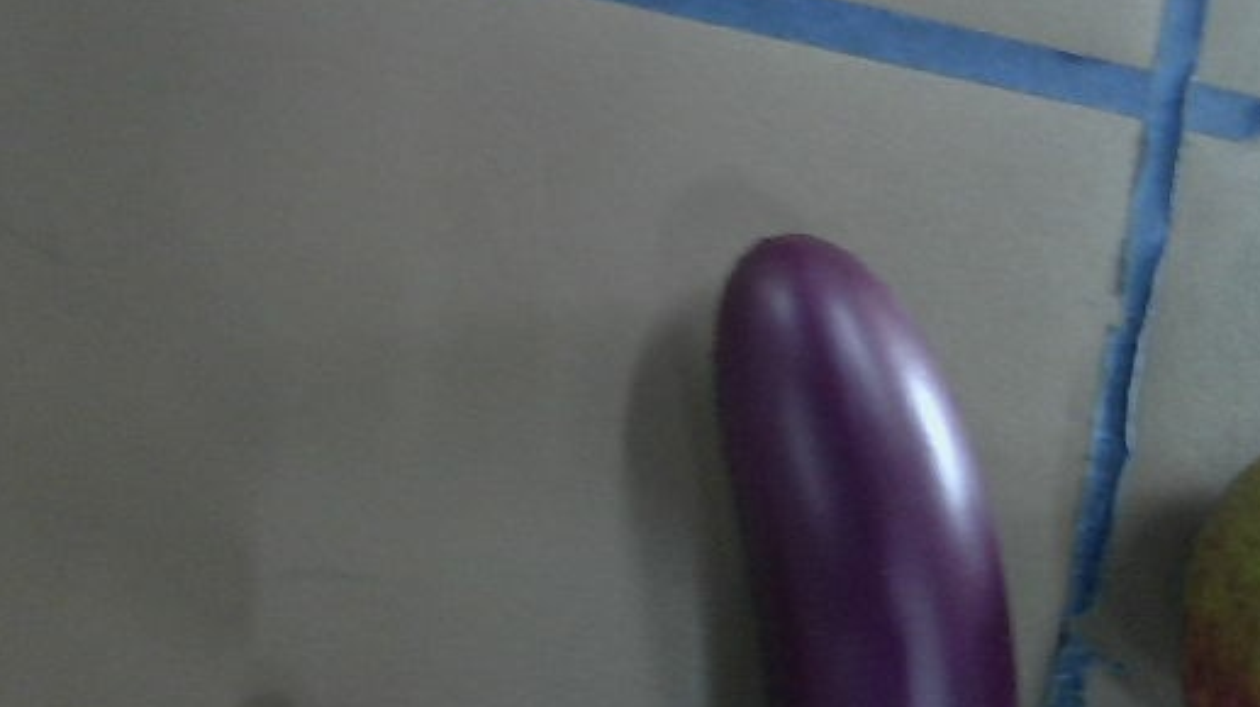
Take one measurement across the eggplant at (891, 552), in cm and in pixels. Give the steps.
Real size: about 4.2 cm
Endpoints: (752, 574), (995, 537)
Size in pixels = sqrt((995 - 752)^2 + (574 - 537)^2) = 246 px
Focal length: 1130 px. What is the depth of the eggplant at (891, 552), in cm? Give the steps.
Distance from the camera = focal length * real size / size in pixels = 1130 * 4.2 / 246 = 19.3 cm
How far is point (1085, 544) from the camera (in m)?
0.222
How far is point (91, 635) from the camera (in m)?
0.187
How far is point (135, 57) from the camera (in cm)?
18.9
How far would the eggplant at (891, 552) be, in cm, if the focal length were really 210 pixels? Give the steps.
Distance from the camera = focal length * real size / size in pixels = 210 * 4.2 / 246 = 3.6 cm
